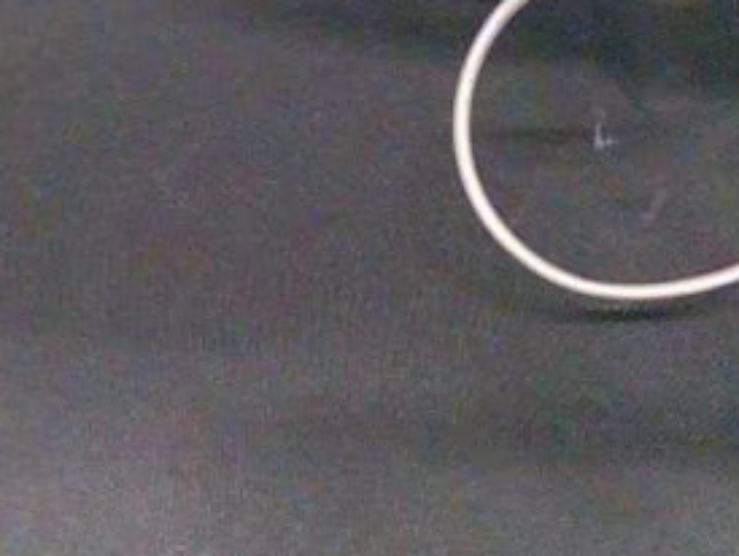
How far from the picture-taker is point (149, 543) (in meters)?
0.222

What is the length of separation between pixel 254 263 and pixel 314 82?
62 millimetres

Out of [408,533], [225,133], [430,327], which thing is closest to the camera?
[408,533]

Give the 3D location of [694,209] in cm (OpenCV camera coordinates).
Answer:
(8.1, -1.7, 28.1)

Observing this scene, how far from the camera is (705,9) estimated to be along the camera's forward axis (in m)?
0.319

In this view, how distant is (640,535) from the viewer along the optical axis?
23.3cm

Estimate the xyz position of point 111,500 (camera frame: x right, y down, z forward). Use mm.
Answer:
(-56, 49, 226)

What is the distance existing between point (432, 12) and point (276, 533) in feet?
0.530

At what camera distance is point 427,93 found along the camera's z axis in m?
0.296

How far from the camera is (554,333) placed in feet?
0.848

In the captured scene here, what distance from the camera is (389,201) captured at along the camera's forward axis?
0.276 m

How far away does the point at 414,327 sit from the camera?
0.840 feet

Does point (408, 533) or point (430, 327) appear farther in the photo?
point (430, 327)

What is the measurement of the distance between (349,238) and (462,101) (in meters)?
0.051

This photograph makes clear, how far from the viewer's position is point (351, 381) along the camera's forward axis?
0.247 meters

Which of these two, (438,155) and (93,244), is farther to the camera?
(438,155)

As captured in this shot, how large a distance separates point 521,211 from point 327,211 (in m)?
0.049

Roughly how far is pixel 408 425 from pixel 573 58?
0.405 feet

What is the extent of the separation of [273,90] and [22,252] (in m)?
0.083

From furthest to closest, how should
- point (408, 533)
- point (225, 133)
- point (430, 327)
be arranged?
point (225, 133) > point (430, 327) > point (408, 533)

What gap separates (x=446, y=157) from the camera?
285 millimetres

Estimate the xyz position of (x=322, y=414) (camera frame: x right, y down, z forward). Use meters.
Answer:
(-0.011, 0.031, 0.242)

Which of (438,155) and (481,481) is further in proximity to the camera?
(438,155)
